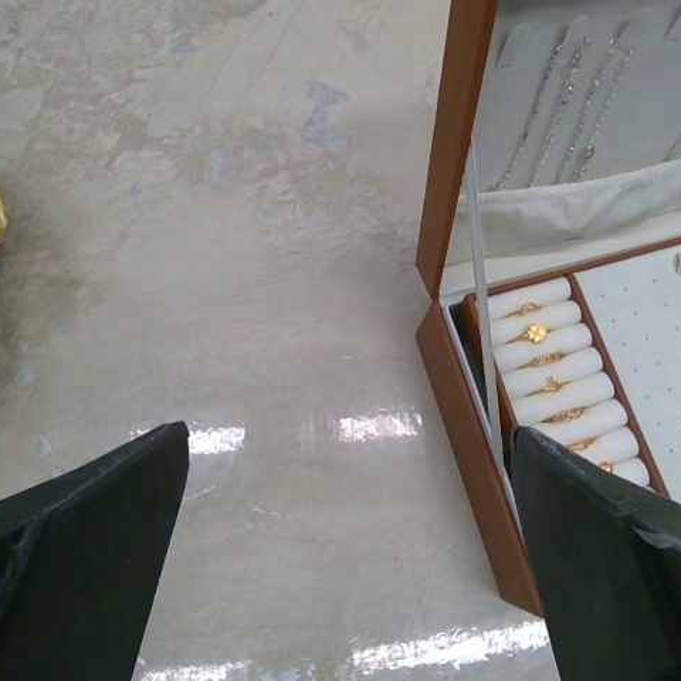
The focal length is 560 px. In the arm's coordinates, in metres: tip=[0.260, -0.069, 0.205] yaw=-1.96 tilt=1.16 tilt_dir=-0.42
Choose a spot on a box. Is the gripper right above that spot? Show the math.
Box: at (641, 134)
Going straight down, the gripper lands at: (330, 487)
Gap right in the image: about 0.147 m
Gap up in the image: about 0.163 m
Image right, in the arm's axes = (cos(yaw), sin(yaw)) = (cos(-1.96), sin(-1.96)) = (-0.379, -0.925)
Image up, in the arm's axes = (-sin(yaw), cos(yaw)) = (0.925, -0.379)
Move = gap right * image right + gap up * image up = 0.147 * (-0.379, -0.925) + 0.163 * (0.925, -0.379) = (0.095, -0.198) m
Goal = tip + move = (0.260, -0.069) + (0.095, -0.198) = (0.355, -0.267) m
Distance to move = sqrt(0.095^2 + (-0.198)^2) = 0.220 m
Lined up (within 0.02 m)? 0.220 >= 0.02, so no
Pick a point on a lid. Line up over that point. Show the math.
Lid: at (616, 117)
Going straight down, the gripper lands at: (330, 487)
Gap right in the image: about 0.127 m
Gap up in the image: about 0.160 m
Image right, in the arm's axes = (cos(yaw), sin(yaw)) = (cos(-1.96), sin(-1.96)) = (-0.379, -0.925)
Image up, in the arm's axes = (-sin(yaw), cos(yaw)) = (0.925, -0.379)
Move = gap right * image right + gap up * image up = 0.127 * (-0.379, -0.925) + 0.160 * (0.925, -0.379) = (0.100, -0.178) m
Goal = tip + move = (0.260, -0.069) + (0.100, -0.178) = (0.360, -0.247) m
Distance to move = sqrt(0.100^2 + (-0.178)^2) = 0.204 m
Lined up to begin with (within 0.02 m)? 0.204 >= 0.02, so no
